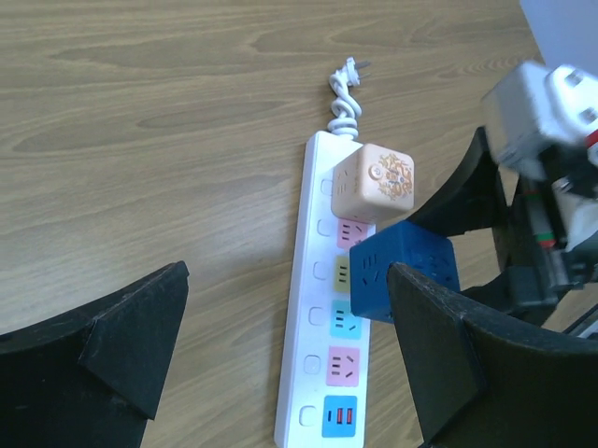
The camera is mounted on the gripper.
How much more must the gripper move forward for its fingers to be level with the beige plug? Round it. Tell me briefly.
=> Something like 6 inches.
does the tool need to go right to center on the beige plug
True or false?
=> True
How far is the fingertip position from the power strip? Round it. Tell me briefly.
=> Close to 9 inches.
